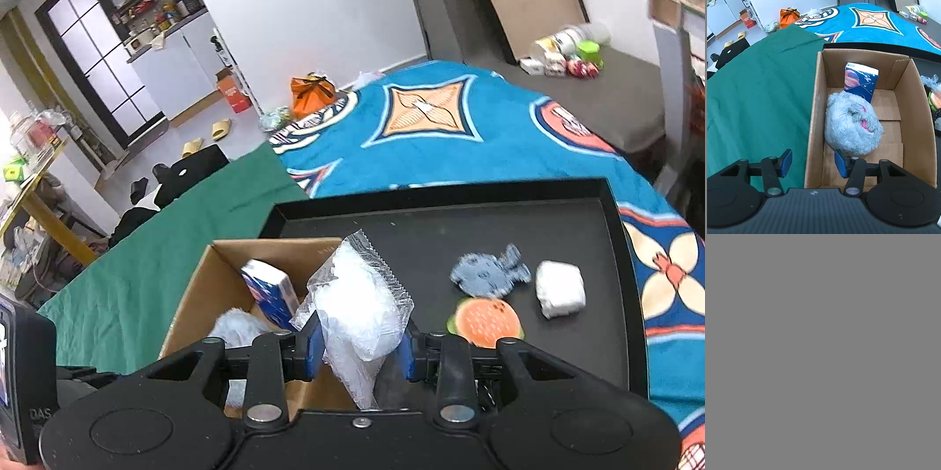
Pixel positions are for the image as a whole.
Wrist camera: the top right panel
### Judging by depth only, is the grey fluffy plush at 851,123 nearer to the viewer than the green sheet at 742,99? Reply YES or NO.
YES

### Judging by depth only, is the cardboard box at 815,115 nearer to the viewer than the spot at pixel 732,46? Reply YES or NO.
YES

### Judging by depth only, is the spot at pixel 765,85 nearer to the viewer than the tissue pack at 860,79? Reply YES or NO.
NO

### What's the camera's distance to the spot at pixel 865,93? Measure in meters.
0.213 meters

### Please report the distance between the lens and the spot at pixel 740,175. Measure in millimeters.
65 millimeters

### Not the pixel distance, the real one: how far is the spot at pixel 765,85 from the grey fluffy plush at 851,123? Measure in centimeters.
25.3 centimeters

